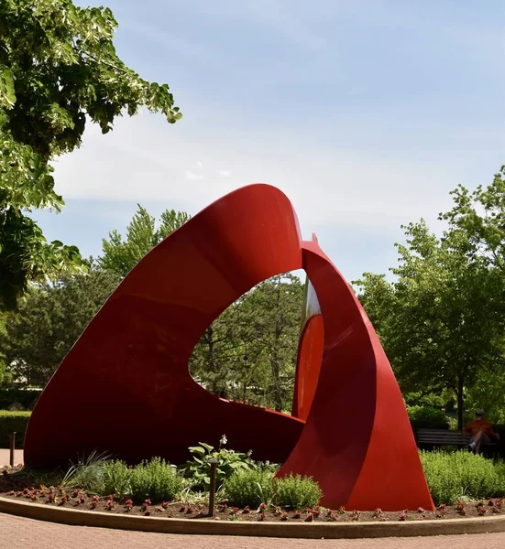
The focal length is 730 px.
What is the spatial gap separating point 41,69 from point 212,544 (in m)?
7.06

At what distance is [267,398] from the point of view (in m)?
33.4

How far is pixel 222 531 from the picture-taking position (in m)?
7.62

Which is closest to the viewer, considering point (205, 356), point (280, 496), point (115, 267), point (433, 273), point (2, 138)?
point (2, 138)

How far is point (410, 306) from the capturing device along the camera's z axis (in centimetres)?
2042

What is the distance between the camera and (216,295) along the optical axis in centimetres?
1088

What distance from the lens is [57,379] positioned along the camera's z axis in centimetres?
1031

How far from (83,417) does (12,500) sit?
2.02 m

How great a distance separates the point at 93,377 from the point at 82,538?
349cm

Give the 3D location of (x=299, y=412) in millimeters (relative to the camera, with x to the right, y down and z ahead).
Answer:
(933, 2753, 14625)

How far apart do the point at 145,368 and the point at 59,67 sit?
457 cm

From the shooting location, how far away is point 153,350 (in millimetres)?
10805

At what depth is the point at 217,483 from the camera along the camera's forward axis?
9328 mm

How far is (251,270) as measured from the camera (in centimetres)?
1110

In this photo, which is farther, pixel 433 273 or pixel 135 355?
pixel 433 273

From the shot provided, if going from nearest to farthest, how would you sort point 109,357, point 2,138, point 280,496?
point 2,138, point 280,496, point 109,357

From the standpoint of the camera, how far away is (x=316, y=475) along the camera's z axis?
882 centimetres

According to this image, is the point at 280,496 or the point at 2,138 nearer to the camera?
the point at 2,138

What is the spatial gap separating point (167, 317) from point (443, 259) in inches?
556

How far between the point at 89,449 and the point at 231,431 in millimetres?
2313

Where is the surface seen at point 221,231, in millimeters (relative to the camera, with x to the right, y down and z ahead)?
(-447, -611, 10500)

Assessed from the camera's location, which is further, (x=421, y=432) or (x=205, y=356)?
(x=205, y=356)

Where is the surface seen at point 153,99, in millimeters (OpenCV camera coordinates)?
(-1492, -2646, 11047)
